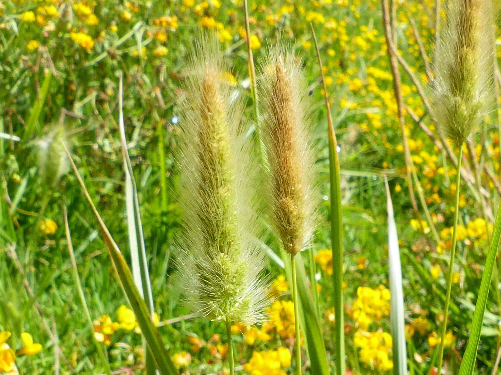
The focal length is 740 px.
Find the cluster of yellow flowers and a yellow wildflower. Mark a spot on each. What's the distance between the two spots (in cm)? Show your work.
Cluster of yellow flowers: pixel (112, 326), depth ~ 31.2 cm
Yellow wildflower: pixel (269, 362), depth ~ 28.9 cm
Gap across the image ~ 6.6 cm
Depth gap = 31.2 - 28.9 = 2.3 cm
Total distance = sqrt(gap across the image**2 + depth gap**2) = sqrt(6.6**2 + 2.3**2) = 7.0 cm
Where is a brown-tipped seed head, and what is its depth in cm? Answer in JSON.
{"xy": [218, 199], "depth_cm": 21.5}
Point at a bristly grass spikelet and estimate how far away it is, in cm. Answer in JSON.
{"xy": [287, 147], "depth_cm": 22.0}
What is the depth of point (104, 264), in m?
0.424
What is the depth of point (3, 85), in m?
0.455
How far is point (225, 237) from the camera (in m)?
0.219
